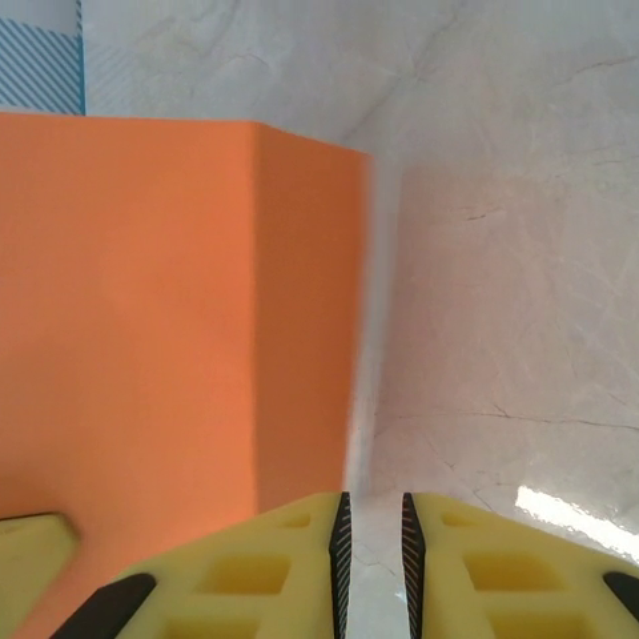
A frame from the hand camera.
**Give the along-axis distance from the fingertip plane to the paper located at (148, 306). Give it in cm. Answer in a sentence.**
Ignoring sideways offset, the paper located at (148, 306) is ahead of the fingertips along the gripper's pointing direction by 7.6 cm.

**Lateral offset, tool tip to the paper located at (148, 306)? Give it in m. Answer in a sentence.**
The left-right offset of the paper located at (148, 306) with respect to the end effector is 0.069 m to the left.

